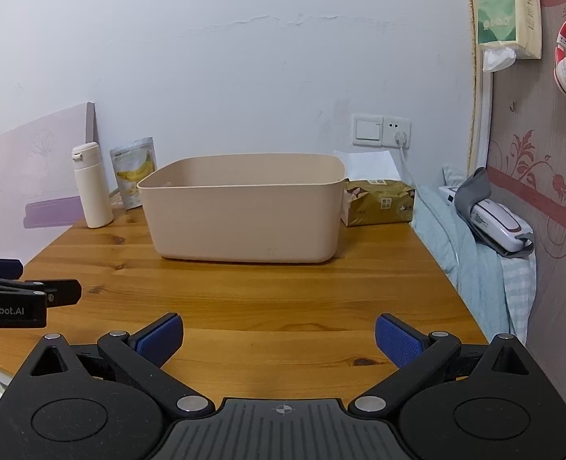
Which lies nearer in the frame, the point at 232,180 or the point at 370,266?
the point at 370,266

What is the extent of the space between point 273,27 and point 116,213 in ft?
2.06

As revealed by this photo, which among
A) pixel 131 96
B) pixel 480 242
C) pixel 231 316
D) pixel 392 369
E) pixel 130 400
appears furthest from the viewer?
pixel 131 96

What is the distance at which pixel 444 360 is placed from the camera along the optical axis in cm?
7.1

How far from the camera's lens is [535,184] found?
536 mm

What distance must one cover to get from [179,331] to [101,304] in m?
0.29

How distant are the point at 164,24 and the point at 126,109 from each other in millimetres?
283

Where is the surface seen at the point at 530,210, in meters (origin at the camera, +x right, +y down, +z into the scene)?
(0.616, -0.059, 0.562)

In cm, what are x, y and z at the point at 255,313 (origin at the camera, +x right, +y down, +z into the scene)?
(-3.0, 9.3, 32.5)

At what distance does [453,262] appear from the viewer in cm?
48.2

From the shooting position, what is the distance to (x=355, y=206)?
50.6 centimetres

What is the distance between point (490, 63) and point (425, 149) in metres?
0.35

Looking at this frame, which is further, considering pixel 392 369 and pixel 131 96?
pixel 131 96

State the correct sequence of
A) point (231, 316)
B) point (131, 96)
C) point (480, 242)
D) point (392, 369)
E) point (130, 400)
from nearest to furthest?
1. point (130, 400)
2. point (392, 369)
3. point (231, 316)
4. point (480, 242)
5. point (131, 96)

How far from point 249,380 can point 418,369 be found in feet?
0.68

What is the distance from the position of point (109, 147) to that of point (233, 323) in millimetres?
809

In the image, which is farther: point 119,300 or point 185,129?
point 185,129

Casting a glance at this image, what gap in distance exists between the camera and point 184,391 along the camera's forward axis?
60 millimetres

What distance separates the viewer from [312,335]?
11.47 inches

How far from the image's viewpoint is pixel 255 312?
32.8 centimetres

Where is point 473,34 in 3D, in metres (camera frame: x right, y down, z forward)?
(0.576, -0.606, 0.634)

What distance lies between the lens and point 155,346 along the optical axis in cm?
9.7

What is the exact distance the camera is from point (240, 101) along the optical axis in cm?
77.7
